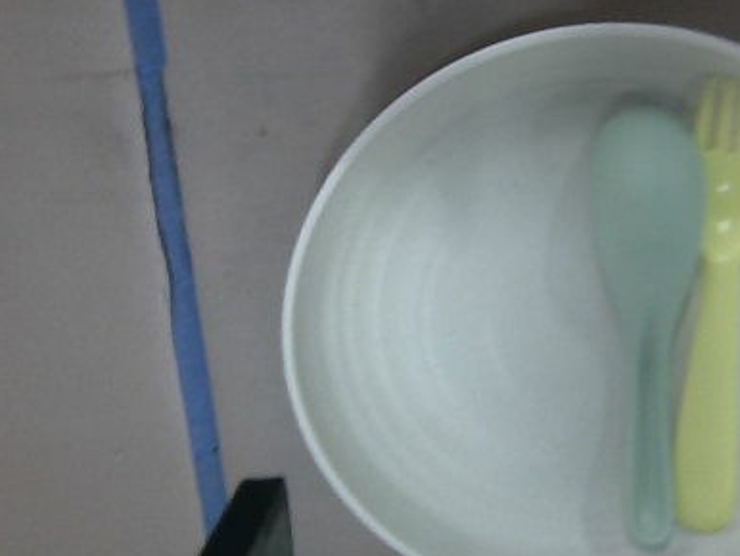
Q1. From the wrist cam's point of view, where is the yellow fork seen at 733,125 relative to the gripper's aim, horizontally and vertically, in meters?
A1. right: 0.059 and up: 0.061

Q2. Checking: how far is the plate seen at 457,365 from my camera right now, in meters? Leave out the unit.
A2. 0.309

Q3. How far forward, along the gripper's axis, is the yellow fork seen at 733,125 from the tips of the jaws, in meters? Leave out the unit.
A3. 0.120

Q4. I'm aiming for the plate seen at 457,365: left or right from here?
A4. left

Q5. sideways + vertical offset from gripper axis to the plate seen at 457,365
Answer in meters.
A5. left: 0.024 and down: 0.021

